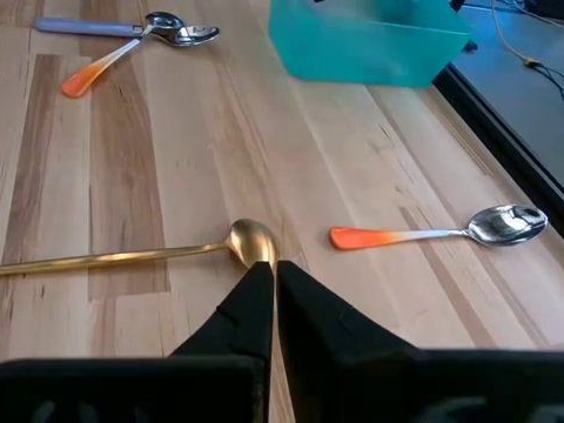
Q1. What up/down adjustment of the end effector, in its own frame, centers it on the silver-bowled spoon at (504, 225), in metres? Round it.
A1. Down: 0.05 m.

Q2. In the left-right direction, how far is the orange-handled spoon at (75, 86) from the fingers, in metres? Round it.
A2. Left: 0.14 m.

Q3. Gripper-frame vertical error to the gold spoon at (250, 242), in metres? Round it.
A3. Down: 0.05 m.

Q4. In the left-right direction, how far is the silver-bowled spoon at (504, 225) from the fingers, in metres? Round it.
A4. Right: 0.19 m.

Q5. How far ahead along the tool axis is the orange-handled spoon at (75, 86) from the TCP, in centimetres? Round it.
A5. Approximately 22 cm.

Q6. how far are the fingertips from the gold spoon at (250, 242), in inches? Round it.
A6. Approximately 5 in.

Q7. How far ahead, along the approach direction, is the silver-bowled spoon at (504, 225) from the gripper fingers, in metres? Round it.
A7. Approximately 0.16 m.

